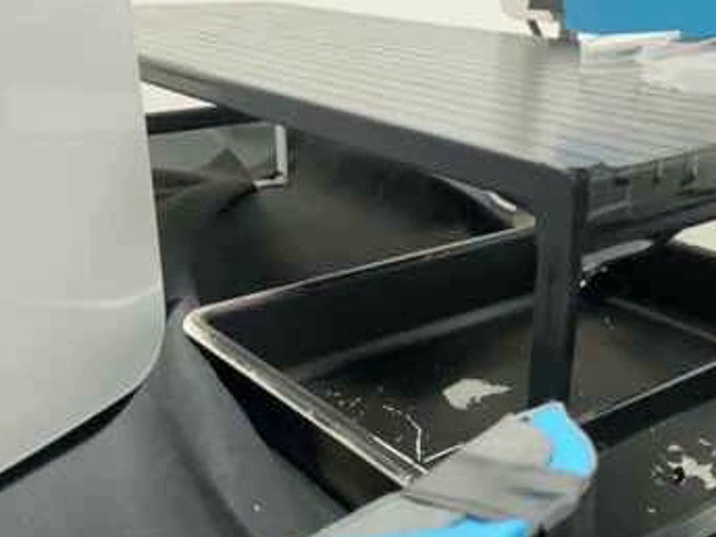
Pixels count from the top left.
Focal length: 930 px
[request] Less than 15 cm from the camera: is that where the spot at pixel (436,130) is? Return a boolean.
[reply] false
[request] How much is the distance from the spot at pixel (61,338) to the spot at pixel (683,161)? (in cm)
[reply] roughly 25.2 cm
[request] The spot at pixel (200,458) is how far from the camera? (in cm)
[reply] roughly 35.0 cm
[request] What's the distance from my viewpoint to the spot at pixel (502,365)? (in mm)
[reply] roughly 465 mm
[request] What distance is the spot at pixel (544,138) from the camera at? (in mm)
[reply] roughly 274 mm
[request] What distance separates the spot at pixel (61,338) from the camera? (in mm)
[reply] roughly 385 mm
